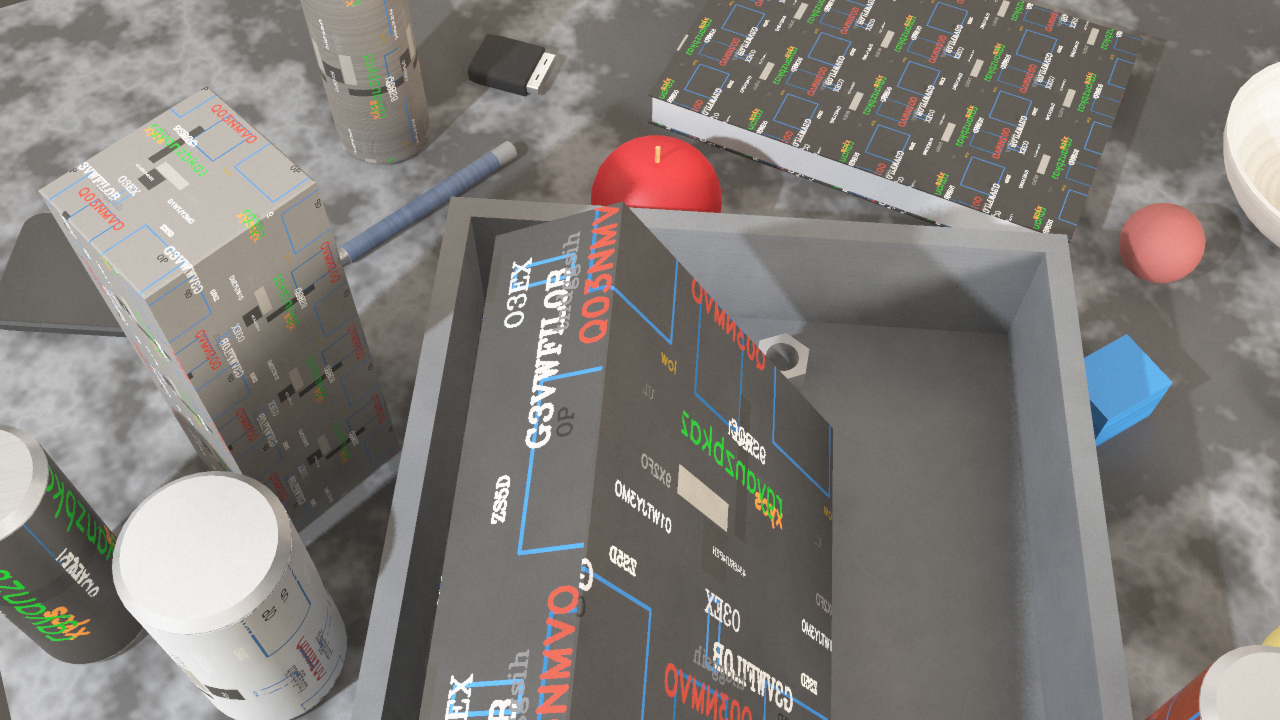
**Which is the closer of the two, the can near (x=231, y=595) or the block near (x=1122, y=387)?**
The can.

**Which is the closer of the two, the box near (x=233, y=300) or point (x=863, y=574)?**
The box near (x=233, y=300).

**Which is the closer of the two, the pen near (x=427, y=203) or point (x=1066, y=406)?**
Point (x=1066, y=406).

**Which is the closer of the two, point (x=1124, y=519) or point (x=229, y=115)?**
Point (x=229, y=115).

**Which is the closer of the two, point (x=728, y=165) or point (x=103, y=597)?**
Point (x=103, y=597).

**What distance is point (x=572, y=315) from the camera at?**
Roughly 17.0 inches.

